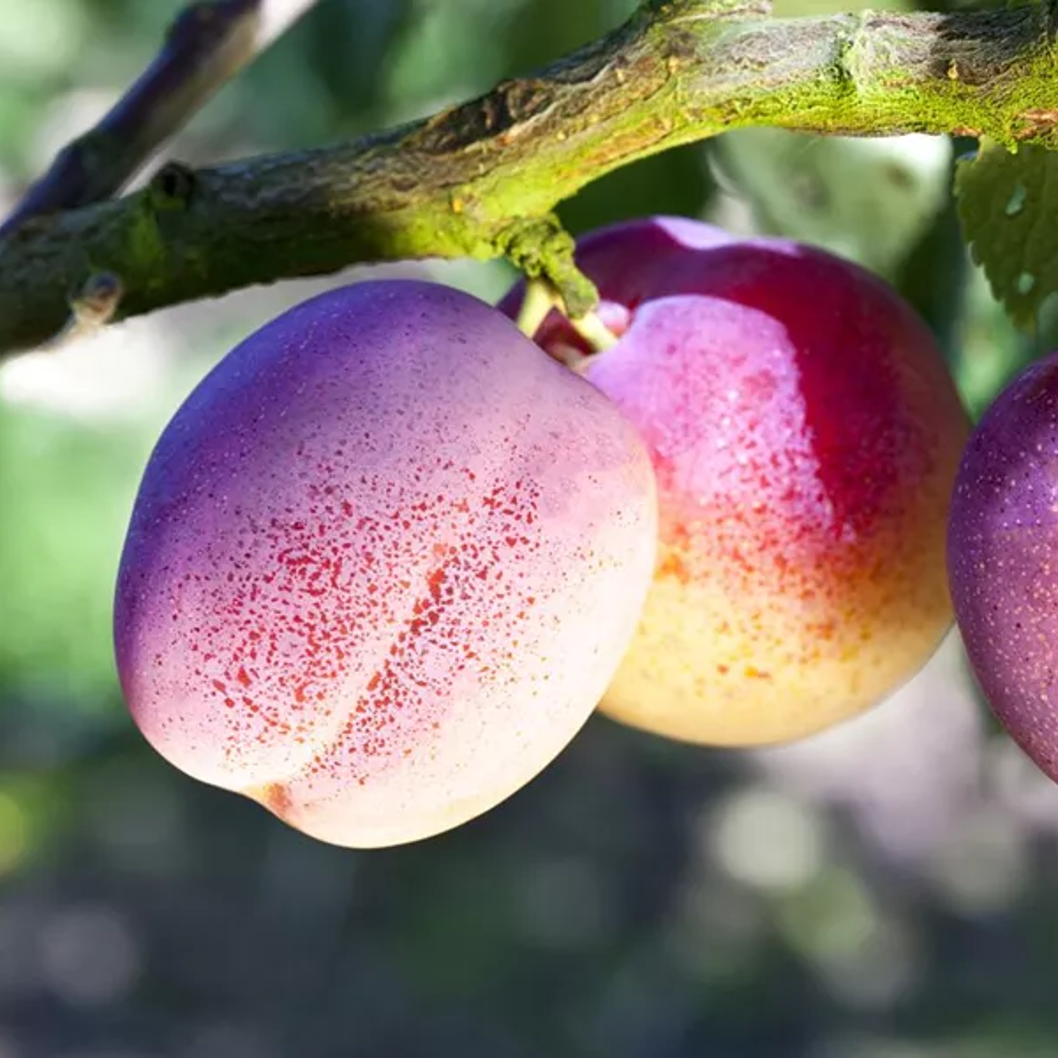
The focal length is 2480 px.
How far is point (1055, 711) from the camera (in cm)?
21.2
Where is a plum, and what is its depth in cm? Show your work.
Position in the image: (385, 566)
Edges: (226, 783), (533, 344)
Size in pixels = √((533 − 226)² + (783 − 344)²) = 536 px
Physical size ≈ 4.7 cm
Distance from the camera = focal length × physical size ÷ size in pixels = 2480 × 4.7 ÷ 536 = 21.7 cm
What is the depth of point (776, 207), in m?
0.301
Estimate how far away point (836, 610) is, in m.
0.247
